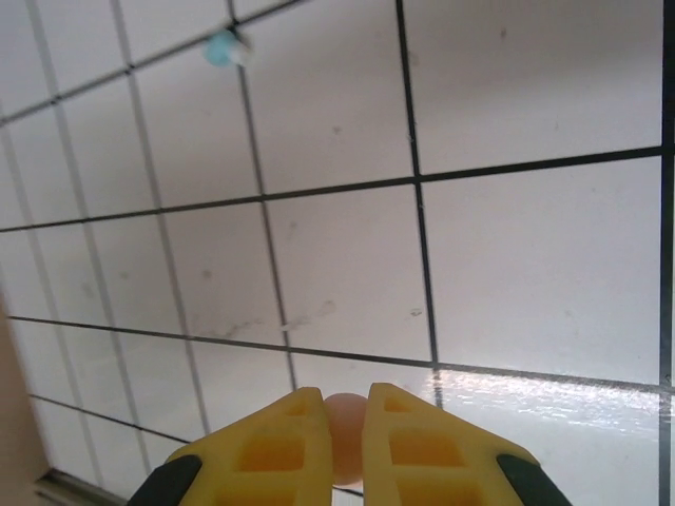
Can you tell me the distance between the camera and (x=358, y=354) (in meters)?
0.25

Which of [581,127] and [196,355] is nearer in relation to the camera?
[581,127]

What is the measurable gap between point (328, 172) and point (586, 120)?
124mm

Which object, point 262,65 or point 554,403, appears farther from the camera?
point 262,65

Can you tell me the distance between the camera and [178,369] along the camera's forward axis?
34.2 centimetres

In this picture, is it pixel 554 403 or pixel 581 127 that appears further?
pixel 554 403

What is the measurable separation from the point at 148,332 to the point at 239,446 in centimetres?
32.3

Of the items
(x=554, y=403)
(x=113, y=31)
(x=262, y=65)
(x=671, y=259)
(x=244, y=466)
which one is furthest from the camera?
(x=113, y=31)

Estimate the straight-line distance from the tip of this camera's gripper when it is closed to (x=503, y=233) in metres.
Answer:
0.13

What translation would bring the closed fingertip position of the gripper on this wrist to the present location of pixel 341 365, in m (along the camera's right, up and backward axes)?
(0.000, -0.032, -0.165)

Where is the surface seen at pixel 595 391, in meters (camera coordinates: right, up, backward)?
(0.118, -0.061, -0.189)

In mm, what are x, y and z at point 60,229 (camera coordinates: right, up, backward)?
(-257, 26, -383)

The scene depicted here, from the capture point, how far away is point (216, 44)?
0.769 ft

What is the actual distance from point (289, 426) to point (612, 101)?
0.566ft

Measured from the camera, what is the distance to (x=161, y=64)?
0.27 metres

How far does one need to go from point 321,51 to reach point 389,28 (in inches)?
1.53

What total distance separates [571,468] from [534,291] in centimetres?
9.1

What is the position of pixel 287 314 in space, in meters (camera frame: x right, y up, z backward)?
(-0.032, -0.037, -0.270)

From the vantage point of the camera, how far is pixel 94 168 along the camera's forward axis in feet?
1.10

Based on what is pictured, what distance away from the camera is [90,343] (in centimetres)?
40.4

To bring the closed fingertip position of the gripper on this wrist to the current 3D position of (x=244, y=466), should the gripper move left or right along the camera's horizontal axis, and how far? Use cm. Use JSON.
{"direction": "left", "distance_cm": 1.8}

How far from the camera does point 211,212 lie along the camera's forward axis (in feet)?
0.93

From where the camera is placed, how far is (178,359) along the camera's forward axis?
33.9 cm

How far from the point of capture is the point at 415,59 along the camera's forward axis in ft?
0.64

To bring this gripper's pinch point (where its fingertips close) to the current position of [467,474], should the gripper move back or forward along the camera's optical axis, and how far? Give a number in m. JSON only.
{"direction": "back", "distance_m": 0.036}

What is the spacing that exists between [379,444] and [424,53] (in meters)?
0.18

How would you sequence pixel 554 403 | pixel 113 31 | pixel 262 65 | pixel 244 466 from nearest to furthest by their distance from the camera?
pixel 244 466, pixel 554 403, pixel 262 65, pixel 113 31
